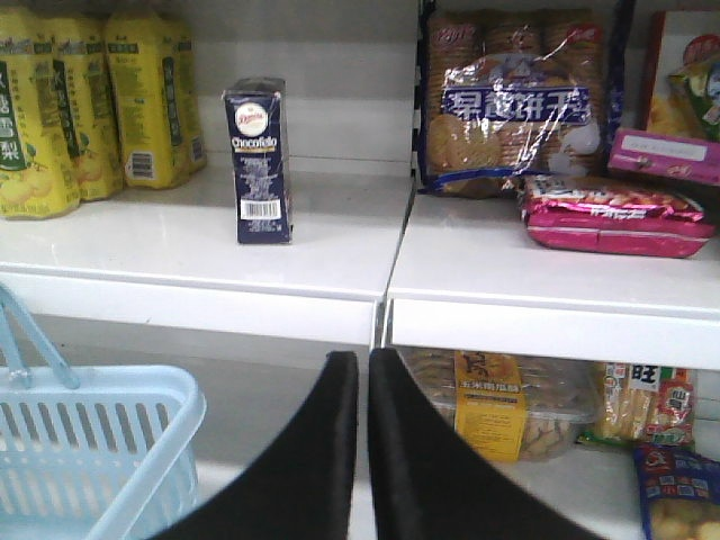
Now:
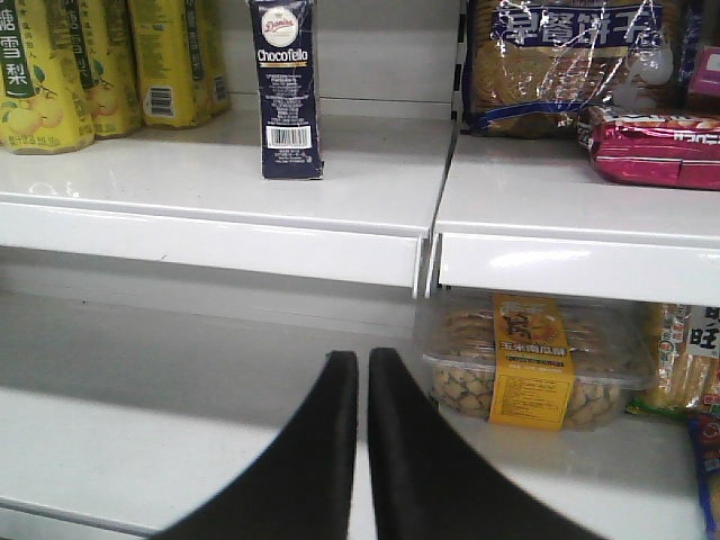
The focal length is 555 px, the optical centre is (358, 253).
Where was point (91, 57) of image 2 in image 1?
[78, 131]
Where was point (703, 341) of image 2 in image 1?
[644, 376]
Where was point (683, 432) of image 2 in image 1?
[629, 461]
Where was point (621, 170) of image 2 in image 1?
[548, 238]
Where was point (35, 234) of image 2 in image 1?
[30, 301]
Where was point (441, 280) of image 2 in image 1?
[393, 340]
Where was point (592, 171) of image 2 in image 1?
[527, 235]
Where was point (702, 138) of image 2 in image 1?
[614, 213]
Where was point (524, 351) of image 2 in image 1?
[482, 389]
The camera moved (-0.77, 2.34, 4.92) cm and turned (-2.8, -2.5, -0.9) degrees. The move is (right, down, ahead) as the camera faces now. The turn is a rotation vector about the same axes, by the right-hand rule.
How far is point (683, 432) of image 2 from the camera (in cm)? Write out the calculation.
In image 1: (629, 461)
Lens distortion: small
Corrected for the turn = (629, 461) rotated by (2.8, 2.5, 0.9) degrees = (651, 439)
Parallax in x = 651 - 683 = -32 px
Pixels from centre = 651 - 358 = 293 px
Depth = (focal length * move right - pixels from centre * move ahead) / parallax = (555 * (-0.77) - 293 * 4.92) / (-32) = (-427.35 - 1441.56) / (-32) = -1868.91 / (-32) = 58.4 cm
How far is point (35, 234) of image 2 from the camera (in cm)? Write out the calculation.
In image 1: (30, 301)
Lens distortion: small
Corrected for the turn = (30, 301) rotated by (2.8, 2.5, 0.9) degrees = (62, 268)
Parallax in y = 268 - 234 = 34 px
Pixels from centre = 268 - 253 = 15 px
Depth = (focal length * move down - pixels from centre * move ahead) / parallax = (555 * 2.34 - 15 * 4.92) / 34 = (1298.7 - 73.8) / 34 = 1224.9 / 34 = 36.0 cm
